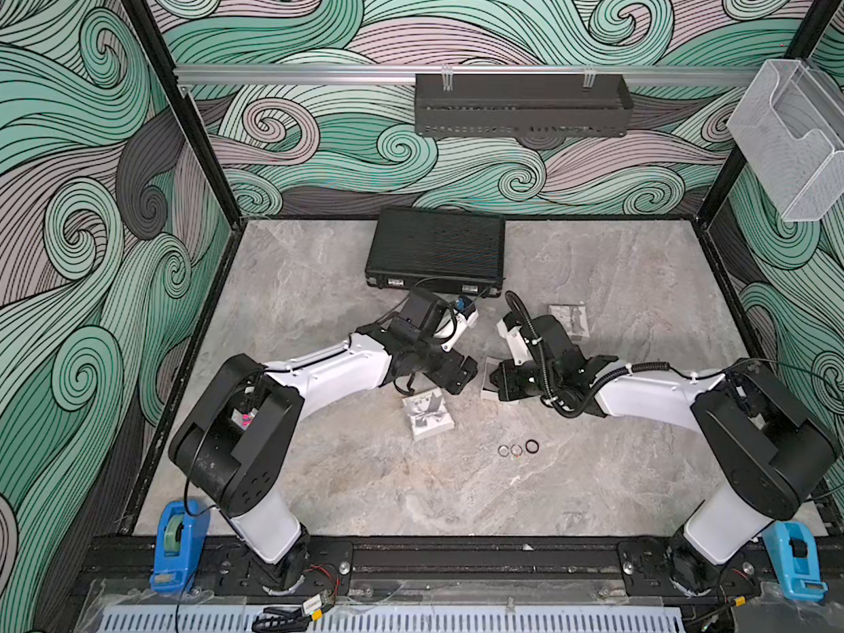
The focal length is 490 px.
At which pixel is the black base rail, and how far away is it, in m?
(645, 568), 0.741 m
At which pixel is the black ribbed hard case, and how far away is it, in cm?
(465, 238), 111.0 cm
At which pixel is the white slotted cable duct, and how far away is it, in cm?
(637, 621), 71.2 cm
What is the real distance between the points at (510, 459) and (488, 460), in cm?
3.8
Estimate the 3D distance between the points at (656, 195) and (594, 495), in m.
0.750
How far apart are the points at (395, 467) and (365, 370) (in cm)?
33.1
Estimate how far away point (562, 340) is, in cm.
73.3
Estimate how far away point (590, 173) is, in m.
1.194
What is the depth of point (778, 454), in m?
0.468
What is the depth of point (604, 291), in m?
1.092
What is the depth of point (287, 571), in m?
0.651
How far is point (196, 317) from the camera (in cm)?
109.9
